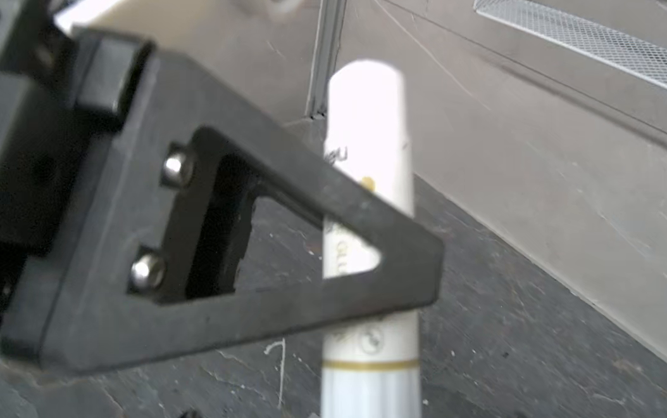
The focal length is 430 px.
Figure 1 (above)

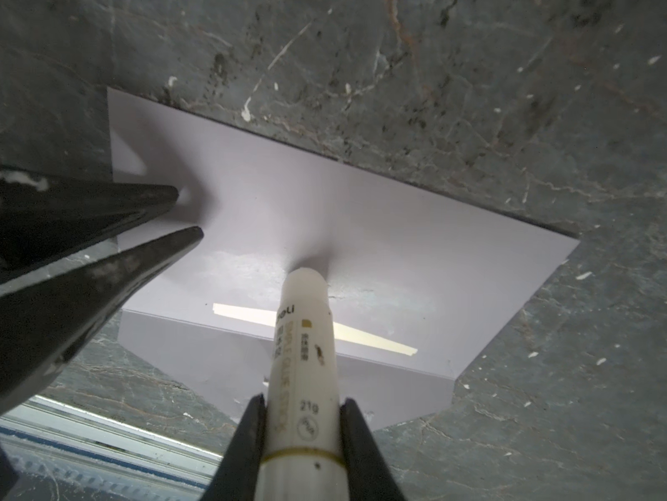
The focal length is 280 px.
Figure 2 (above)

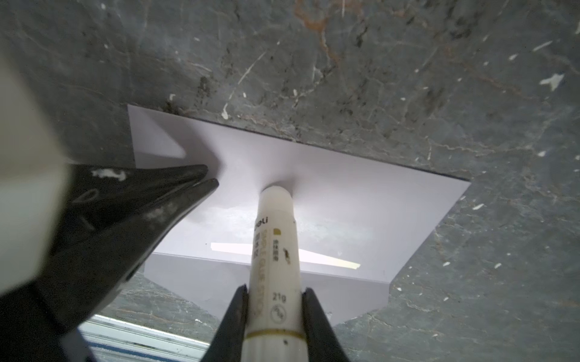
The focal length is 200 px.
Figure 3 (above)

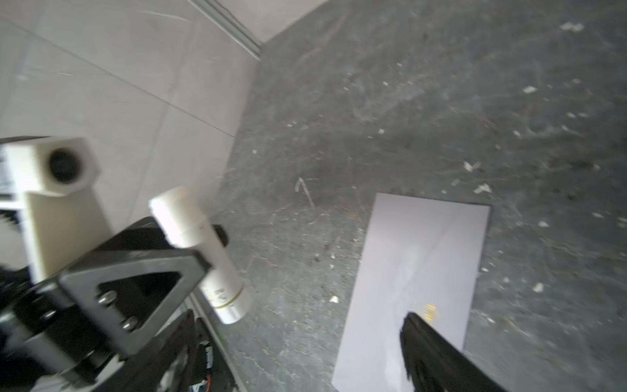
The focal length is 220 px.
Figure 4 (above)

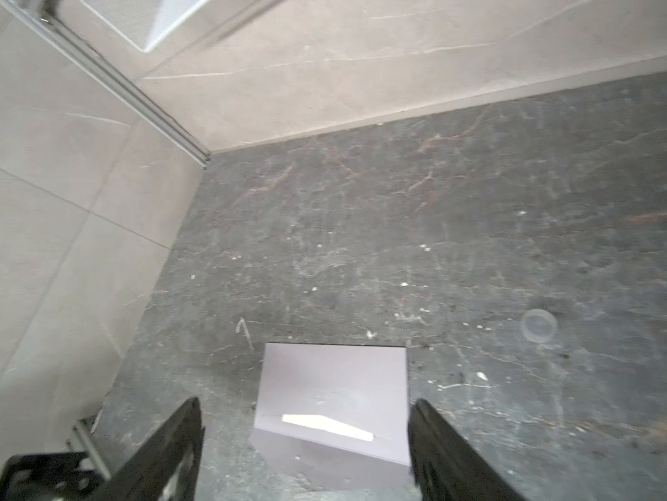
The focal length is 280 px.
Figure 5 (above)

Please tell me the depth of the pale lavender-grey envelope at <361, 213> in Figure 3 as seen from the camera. 15.1 cm
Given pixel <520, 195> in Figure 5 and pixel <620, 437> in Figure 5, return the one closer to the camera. pixel <620, 437> in Figure 5
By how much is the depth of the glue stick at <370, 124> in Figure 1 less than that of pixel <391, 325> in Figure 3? 12.5 cm
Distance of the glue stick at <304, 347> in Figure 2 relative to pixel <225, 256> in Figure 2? 6.8 cm
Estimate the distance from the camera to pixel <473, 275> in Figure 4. 19.1 cm
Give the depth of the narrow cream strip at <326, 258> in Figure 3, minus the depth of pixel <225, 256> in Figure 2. 3.6 cm
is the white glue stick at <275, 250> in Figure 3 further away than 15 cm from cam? no
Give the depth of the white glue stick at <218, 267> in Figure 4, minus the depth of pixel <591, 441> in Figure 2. -12.9 cm
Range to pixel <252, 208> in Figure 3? 14.6 cm
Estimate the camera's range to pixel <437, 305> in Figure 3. 22.0 cm
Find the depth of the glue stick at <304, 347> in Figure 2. 9.8 cm
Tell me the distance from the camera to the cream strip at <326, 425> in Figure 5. 35.3 cm
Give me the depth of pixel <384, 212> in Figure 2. 13.5 cm
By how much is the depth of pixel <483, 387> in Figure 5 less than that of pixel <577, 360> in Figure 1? 19.3 cm
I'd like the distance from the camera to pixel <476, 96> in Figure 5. 43.3 cm
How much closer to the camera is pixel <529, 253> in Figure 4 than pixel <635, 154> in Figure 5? 14.8 cm
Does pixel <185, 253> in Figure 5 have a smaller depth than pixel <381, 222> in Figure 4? no
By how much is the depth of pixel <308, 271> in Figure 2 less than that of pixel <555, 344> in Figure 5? 15.2 cm
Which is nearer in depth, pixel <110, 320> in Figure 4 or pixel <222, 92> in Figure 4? pixel <110, 320> in Figure 4
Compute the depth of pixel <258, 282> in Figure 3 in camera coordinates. 8.7 cm
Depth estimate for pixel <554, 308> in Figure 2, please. 18.0 cm
